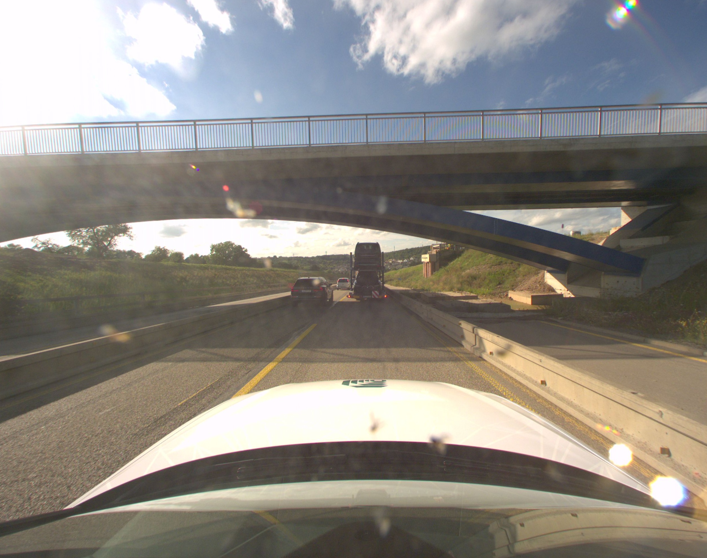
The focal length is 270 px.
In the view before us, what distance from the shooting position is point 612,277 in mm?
15398

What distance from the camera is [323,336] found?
23.4 feet

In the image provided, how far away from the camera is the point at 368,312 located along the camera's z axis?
11.8 m

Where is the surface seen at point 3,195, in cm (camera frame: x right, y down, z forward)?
(-1855, -438, 1489)

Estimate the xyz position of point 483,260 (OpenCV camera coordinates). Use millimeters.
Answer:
(15427, -2236, 31553)

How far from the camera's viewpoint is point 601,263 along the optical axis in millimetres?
14516

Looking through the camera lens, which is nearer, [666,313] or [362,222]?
[666,313]

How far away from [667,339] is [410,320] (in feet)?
19.8

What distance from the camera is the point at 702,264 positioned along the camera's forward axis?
12724mm

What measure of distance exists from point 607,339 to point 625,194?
18494 mm

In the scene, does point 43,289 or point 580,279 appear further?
point 43,289

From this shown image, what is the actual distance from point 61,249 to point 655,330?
356 ft

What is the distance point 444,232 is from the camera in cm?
1908

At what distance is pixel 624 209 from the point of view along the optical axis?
22.3 m

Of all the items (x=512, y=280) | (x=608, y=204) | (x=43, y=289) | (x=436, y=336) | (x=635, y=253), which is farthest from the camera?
(x=43, y=289)

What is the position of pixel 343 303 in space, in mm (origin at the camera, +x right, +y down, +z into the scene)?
(-598, 1447, 16231)

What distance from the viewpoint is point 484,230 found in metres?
14.0

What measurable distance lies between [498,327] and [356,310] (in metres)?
6.39

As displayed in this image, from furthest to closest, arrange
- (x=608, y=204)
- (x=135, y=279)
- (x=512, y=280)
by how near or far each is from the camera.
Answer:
(x=135, y=279) > (x=512, y=280) > (x=608, y=204)

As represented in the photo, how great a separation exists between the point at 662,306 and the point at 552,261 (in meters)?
11.3

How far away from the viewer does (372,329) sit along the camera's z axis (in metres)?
7.94

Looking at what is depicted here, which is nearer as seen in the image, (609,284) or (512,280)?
(609,284)

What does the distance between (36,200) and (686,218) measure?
39.8 meters
